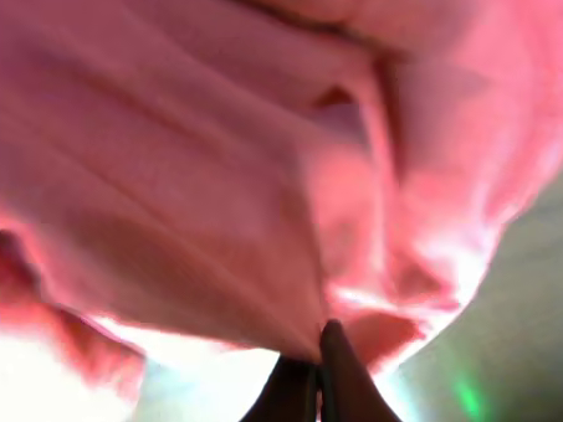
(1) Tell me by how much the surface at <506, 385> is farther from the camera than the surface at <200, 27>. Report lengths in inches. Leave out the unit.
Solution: 2.5
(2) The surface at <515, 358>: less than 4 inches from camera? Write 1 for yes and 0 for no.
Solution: 0
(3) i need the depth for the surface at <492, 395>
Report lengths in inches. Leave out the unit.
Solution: 6.8
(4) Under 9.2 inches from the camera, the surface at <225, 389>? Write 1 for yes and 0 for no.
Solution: 1
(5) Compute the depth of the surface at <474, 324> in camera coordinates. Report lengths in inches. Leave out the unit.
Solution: 6.1
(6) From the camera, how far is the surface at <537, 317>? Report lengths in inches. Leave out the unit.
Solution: 6.1
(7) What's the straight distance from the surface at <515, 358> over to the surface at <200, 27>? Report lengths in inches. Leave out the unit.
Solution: 6.9
